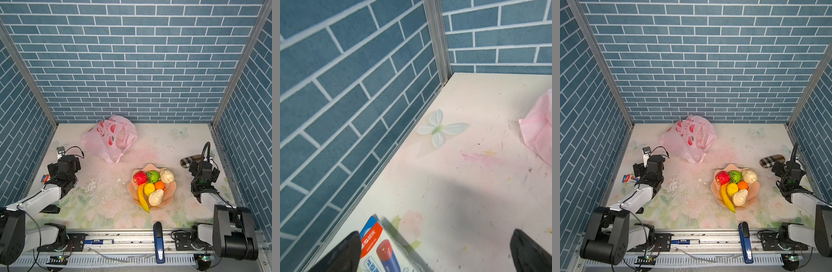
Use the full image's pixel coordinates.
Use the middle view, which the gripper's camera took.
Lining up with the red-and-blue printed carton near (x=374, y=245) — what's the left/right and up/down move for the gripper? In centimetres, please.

8.7 to the left; 12.6 down

